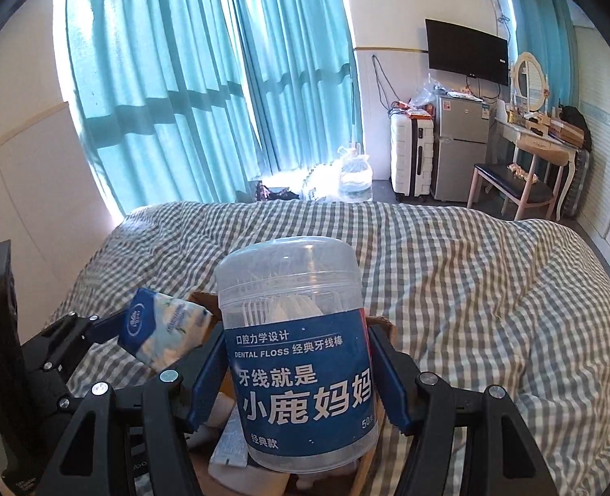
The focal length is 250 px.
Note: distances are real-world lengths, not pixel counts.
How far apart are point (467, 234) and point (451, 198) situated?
1.56 m

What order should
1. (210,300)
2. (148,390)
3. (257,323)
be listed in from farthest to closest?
(210,300) > (257,323) > (148,390)

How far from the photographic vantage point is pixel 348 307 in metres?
0.09

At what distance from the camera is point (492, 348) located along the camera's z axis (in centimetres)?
23.0

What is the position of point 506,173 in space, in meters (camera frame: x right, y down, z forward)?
(1.220, -0.468, 1.115)

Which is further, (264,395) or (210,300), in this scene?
(210,300)

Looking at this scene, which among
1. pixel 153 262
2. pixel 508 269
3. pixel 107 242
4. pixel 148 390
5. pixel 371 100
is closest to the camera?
pixel 148 390

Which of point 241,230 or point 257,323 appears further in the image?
point 241,230

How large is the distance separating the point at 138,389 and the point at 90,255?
0.90 meters

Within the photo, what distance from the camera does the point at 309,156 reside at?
2221mm

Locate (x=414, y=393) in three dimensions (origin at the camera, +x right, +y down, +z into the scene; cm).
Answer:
(3.6, 4.6, 6.6)

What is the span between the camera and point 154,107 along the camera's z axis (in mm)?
941

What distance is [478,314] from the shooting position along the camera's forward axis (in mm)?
274

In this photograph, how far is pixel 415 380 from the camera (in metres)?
0.07

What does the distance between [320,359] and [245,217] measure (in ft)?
1.66

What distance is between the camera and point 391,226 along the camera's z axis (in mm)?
443

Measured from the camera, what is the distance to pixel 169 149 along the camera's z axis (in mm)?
1104

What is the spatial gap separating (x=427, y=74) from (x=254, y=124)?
1.52m

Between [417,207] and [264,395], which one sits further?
[417,207]

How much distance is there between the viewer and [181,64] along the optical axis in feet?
3.38

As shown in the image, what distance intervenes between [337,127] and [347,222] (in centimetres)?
186.4

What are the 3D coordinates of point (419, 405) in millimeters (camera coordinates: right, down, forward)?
(37, 49, 62)

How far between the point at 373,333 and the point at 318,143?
226.3 centimetres
